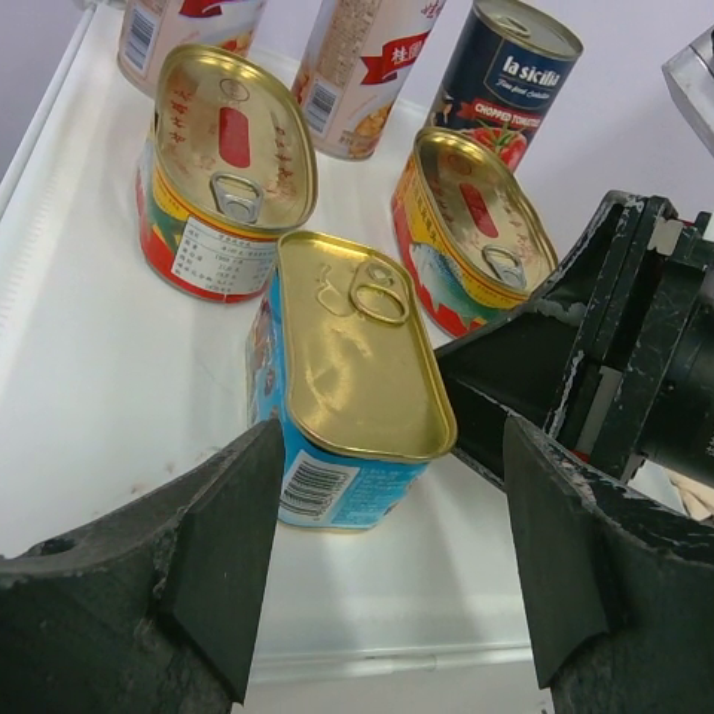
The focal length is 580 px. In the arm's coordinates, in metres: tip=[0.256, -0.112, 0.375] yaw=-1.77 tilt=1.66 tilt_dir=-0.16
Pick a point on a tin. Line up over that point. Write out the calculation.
Tin: at (339, 356)
Where the gripper would land: (359, 475)
Offset right in the picture ≈ -0.013 m
Offset up in the picture ≈ 0.032 m
Picture right, in the arm's axes = (cos(yaw), sin(yaw)) = (cos(-1.77), sin(-1.77)) = (-0.198, -0.980)
Picture up, in the arm's axes = (-sin(yaw), cos(yaw)) = (0.980, -0.198)
Move = offset right * picture right + offset up * picture up = -0.013 * (-0.198, -0.980) + 0.032 * (0.980, -0.198) = (0.034, 0.006) m
Goal = tip + move = (0.256, -0.112) + (0.034, 0.006) = (0.290, -0.106) m
Distance to move = sqrt(0.034^2 + 0.006^2) = 0.035 m
Lined up before the move (within 0.02 m)? 0.035 >= 0.02, so no
